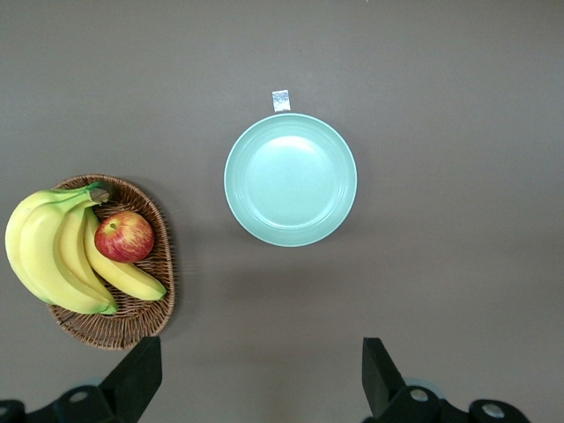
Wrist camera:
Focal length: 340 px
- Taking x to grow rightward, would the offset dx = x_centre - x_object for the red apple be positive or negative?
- positive
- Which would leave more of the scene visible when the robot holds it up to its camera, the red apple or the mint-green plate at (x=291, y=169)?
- the red apple
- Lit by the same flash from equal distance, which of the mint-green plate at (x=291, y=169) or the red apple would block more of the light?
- the mint-green plate
